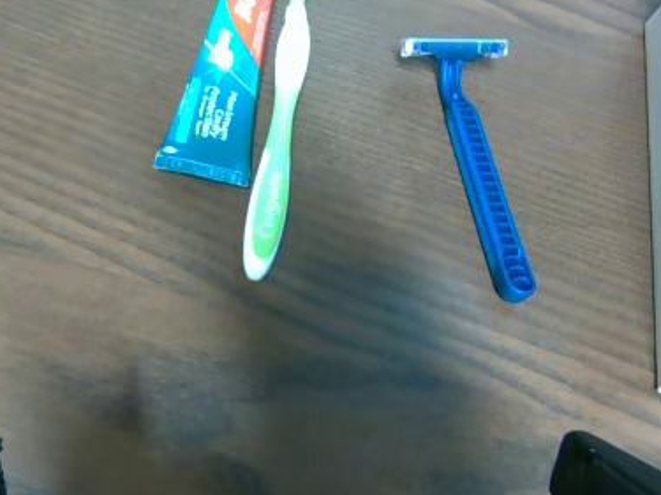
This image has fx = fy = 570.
<question>distance from camera to the spot at pixel column 533, row 420 (centimeters)? Number only.</question>
<answer>19</answer>
<question>Order the toothpaste seen at column 228, row 67 and the spot at pixel column 268, row 457 by distance to the camera: which is closest?</question>
<answer>spot at pixel column 268, row 457</answer>
<question>Where along the depth axis is the spot at pixel column 284, row 406, counting from the camera (centimeters)? Number only.</question>
<answer>18</answer>
<question>Tell me how far into the scene the spot at pixel column 325, row 118 sits, measured from the camera. Give it in centimeters. Number only.</question>
<answer>23</answer>
